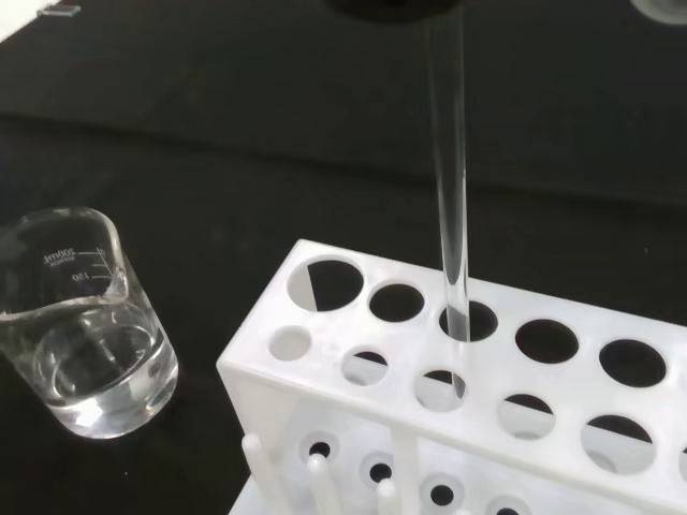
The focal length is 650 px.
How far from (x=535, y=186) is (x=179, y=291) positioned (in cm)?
23.6

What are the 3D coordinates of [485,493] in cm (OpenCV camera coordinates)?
(6.0, 10.1, 28.5)

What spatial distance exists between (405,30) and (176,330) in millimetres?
366

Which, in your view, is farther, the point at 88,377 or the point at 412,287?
the point at 88,377

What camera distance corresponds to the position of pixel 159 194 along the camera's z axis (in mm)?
465

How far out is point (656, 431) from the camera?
0.207 meters

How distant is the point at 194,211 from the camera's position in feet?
1.469

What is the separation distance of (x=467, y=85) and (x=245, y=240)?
0.230m

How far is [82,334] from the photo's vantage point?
300 mm

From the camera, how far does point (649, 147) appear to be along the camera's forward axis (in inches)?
17.51

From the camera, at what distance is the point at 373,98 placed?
1.722 ft

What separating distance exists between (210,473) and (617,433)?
188mm

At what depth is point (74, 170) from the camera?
496mm

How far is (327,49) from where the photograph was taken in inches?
23.15

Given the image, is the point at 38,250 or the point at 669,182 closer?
the point at 38,250

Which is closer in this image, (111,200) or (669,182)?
(669,182)

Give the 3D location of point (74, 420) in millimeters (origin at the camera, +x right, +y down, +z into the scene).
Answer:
(-131, 78, 318)
